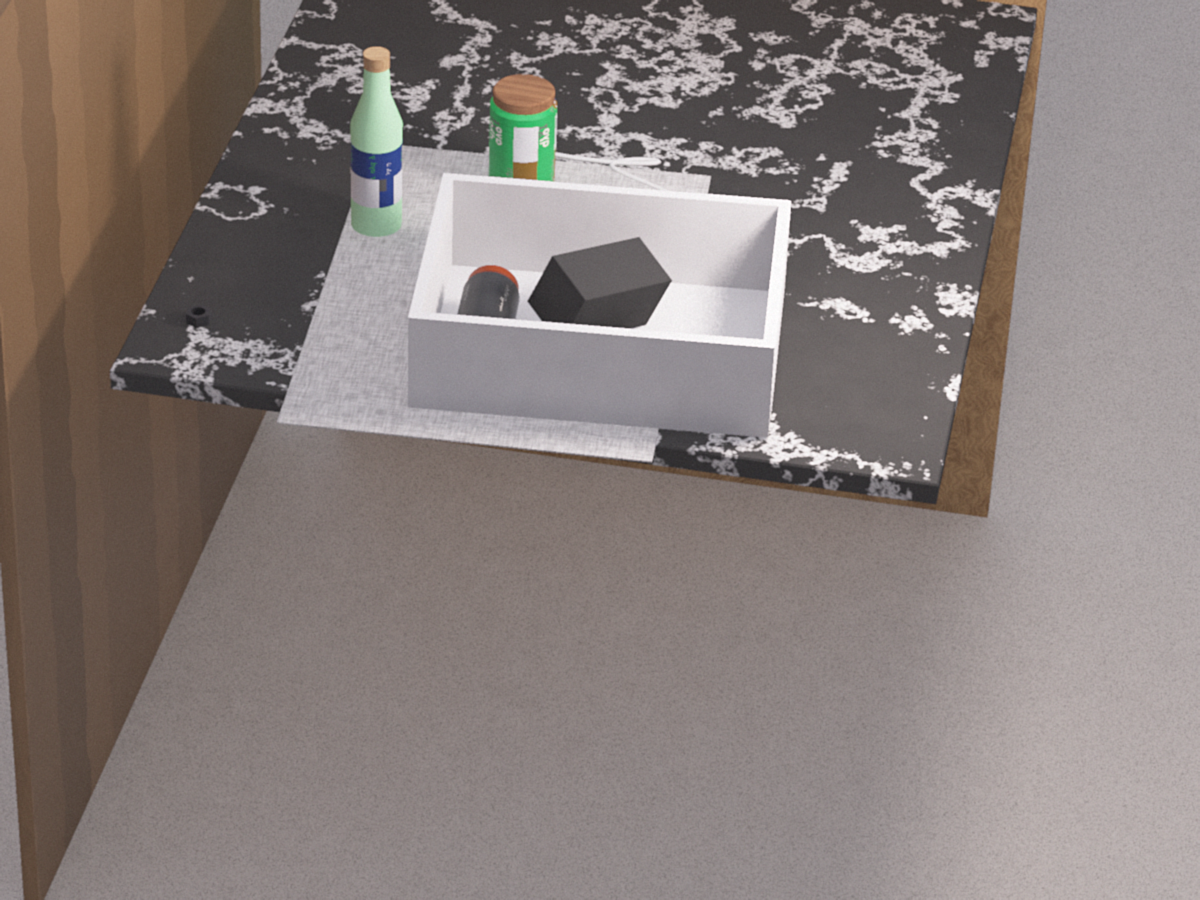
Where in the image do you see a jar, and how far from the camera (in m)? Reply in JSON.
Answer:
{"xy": [523, 129], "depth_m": 4.646}

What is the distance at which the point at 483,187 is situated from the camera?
4.54 metres

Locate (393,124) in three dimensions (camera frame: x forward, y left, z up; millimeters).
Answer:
(4576, 239, 377)

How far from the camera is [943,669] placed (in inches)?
210.85

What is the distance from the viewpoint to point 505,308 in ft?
14.54

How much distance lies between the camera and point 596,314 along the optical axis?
442.3cm

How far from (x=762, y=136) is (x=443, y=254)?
555 millimetres

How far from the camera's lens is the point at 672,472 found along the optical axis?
18.695 feet

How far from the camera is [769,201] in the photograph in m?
4.52

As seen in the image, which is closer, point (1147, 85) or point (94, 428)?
point (94, 428)

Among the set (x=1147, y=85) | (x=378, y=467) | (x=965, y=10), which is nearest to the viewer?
(x=965, y=10)

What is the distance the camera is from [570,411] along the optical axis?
435.4 centimetres

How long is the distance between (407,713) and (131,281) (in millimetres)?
721

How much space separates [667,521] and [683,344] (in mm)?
1336

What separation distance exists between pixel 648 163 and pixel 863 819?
921 mm

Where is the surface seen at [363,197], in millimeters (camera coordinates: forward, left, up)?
(4623, 277, 295)

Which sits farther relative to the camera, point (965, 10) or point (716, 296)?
point (965, 10)

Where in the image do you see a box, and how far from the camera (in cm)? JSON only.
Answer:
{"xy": [601, 286], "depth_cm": 440.7}

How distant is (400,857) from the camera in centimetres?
501.1
